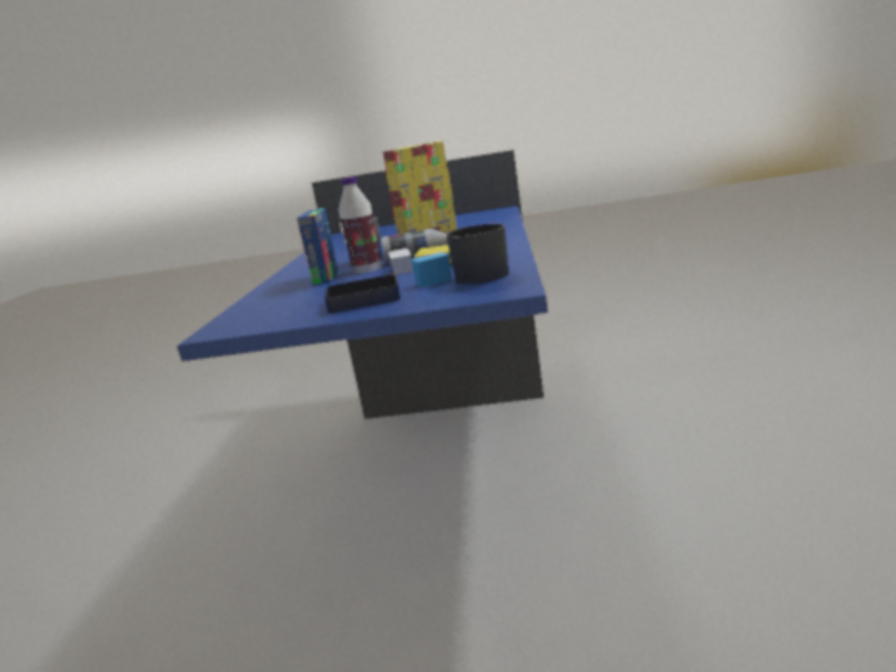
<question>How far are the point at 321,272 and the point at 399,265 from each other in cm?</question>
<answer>16.3</answer>
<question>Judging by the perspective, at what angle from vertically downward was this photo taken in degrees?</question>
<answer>71</answer>
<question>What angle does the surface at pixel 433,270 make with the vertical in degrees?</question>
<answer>0</answer>
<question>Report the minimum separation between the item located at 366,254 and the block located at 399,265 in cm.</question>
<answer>3.7</answer>
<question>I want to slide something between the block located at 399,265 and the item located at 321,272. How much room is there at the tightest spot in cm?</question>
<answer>12.5</answer>
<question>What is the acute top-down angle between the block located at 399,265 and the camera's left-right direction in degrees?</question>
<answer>82</answer>
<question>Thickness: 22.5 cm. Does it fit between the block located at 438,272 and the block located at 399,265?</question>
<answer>no</answer>
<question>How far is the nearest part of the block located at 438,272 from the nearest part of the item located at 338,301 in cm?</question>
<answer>3.3</answer>
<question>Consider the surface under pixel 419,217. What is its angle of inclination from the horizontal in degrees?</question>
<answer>90</answer>
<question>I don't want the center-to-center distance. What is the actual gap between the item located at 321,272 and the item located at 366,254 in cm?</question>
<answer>3.4</answer>
